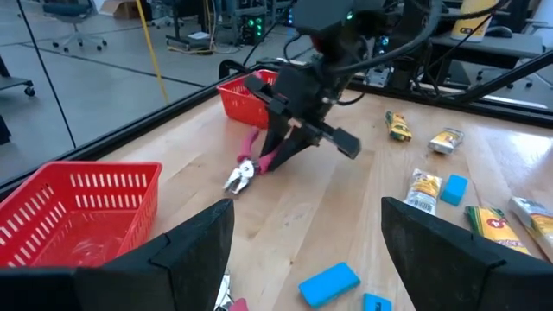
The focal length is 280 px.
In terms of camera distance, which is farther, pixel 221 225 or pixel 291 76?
pixel 291 76

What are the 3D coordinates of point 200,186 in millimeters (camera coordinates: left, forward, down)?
(97, 345, 33)

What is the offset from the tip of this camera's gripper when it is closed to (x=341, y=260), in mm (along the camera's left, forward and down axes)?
(-50, 157, 78)

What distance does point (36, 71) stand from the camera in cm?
309.2

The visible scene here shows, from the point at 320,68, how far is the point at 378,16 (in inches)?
3.48

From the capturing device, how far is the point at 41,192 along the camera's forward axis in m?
0.260

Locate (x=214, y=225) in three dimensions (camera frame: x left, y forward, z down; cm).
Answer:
(1.9, 8.5, 2.0)

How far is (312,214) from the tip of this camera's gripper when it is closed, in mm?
213

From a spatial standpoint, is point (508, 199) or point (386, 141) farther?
point (386, 141)

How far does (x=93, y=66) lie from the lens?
326.9cm

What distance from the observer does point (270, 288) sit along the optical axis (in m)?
0.238

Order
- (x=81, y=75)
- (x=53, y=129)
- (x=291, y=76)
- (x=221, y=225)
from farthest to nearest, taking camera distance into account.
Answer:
(x=81, y=75) → (x=53, y=129) → (x=291, y=76) → (x=221, y=225)

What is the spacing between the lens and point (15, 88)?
265.2cm

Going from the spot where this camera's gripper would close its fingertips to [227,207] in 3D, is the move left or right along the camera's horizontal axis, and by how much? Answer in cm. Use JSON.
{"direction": "left", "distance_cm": 2.8}

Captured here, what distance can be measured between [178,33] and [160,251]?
4.483 metres

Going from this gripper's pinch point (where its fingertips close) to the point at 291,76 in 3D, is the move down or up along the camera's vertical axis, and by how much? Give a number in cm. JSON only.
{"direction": "up", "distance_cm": 11.0}

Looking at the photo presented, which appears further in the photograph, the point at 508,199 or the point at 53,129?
the point at 53,129

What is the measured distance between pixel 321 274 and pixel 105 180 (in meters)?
0.229

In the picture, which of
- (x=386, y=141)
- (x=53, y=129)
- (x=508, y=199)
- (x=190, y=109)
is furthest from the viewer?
(x=53, y=129)

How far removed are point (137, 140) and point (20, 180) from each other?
14.8cm

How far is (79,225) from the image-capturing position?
0.278m

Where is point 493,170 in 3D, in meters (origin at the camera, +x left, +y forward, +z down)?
(-0.324, 0.417, 0.017)

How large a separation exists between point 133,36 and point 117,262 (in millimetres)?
5453

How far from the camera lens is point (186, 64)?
3.462 metres

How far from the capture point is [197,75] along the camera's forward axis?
3.113 meters

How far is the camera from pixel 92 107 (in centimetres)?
237.5

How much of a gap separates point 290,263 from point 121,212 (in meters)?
0.186
